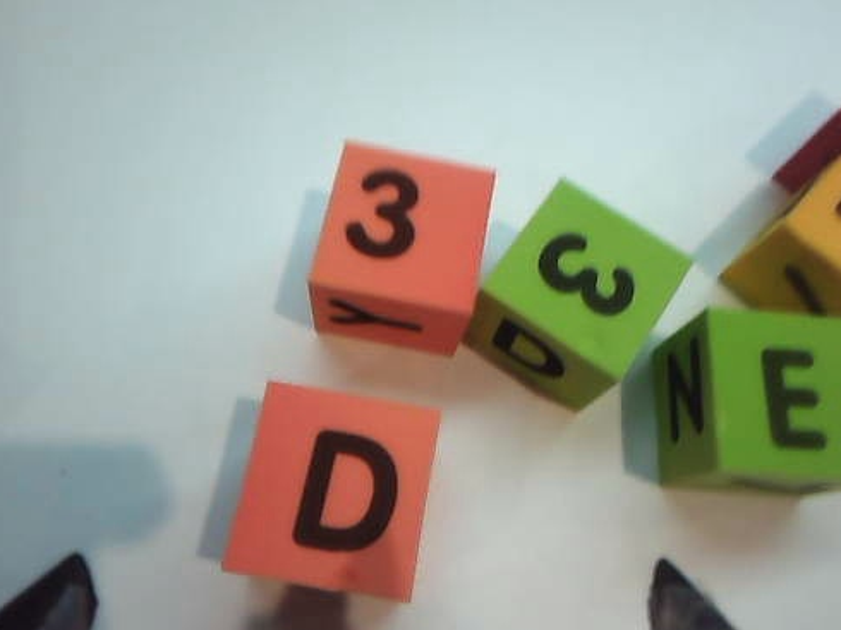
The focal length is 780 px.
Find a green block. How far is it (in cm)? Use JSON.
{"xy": [575, 294], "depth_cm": 23.8}
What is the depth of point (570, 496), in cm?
26.5
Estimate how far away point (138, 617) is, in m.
0.239
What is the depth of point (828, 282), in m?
0.259
